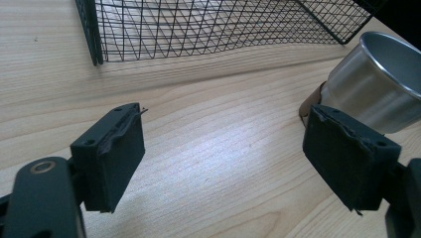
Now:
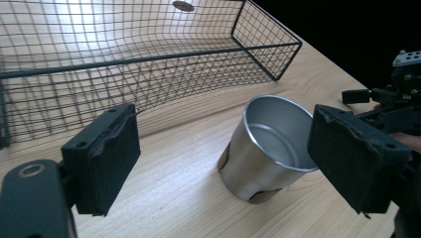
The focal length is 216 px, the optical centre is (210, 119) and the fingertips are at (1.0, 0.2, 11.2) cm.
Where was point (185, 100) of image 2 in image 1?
[258, 49]
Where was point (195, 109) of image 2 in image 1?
[268, 59]
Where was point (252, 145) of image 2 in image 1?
[376, 73]
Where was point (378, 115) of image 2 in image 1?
out of view
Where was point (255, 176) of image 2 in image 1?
[360, 113]
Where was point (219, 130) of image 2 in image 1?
[295, 82]
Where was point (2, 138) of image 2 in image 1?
[96, 53]
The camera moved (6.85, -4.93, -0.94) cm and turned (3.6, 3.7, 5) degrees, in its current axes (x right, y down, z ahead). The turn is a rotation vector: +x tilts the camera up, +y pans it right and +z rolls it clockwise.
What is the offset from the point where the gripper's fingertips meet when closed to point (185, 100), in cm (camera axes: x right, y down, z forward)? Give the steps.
Same point in image 1: (258, 49)
Lens distortion: small
With the camera's turn undone = (258, 49) rotated by (-3.6, -3.7, -5) degrees = (237, 61)
Shift in x = 237 - 185 = 52 px
Pixels from centre = 237 - 210 = 27 px
Depth = (focal length × move right - pixels from centre × move ahead) / shift = (216 × 6.85 - 27 × (-0.94)) / 52 = (1479.6 - (-25.38)) / 52 = 1504.98 / 52 = 28.9 cm
Right of the camera = (x - centre x) × depth / focal length = (185 - 210) × 28.9 / 216 = -3.3 cm
Down from the camera = (y - centre y) × depth / focal length = (100 - 119) × 28.9 / 216 = -2.5 cm
From the fingertips = (right, down, depth) - fingertips = (-3.3, -2.5, 28.9) - (1.0, 0.2, 11.2) = (-4.3, -2.7, 17.7) cm
Would closing now pinch that exact spot? no
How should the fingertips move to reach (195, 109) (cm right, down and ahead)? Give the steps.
Same point in image 1: (268, 59)
Lens distortion: small
With the camera's turn undone = (268, 59) rotated by (-3.6, -3.7, -5) degrees = (248, 70)
Shift in x = 248 - 195 = 53 px
Pixels from centre = 248 - 210 = 38 px
Depth = (focal length × move right - pixels from centre × move ahead) / shift = (216 × 6.85 - 38 × (-0.94)) / 53 = (1479.6 - (-35.72)) / 53 = 1515.32 / 53 = 28.6 cm
Right of the camera = (x - centre x) × depth / focal length = (195 - 210) × 28.6 / 216 = -2.0 cm
Down from the camera = (y - centre y) × depth / focal length = (109 - 119) × 28.6 / 216 = -1.3 cm
From the fingertips = (right, down, depth) - fingertips = (-2.0, -1.3, 28.6) - (1.0, 0.2, 11.2) = (-3.0, -1.5, 17.4) cm
Would closing now pinch that exact spot? no
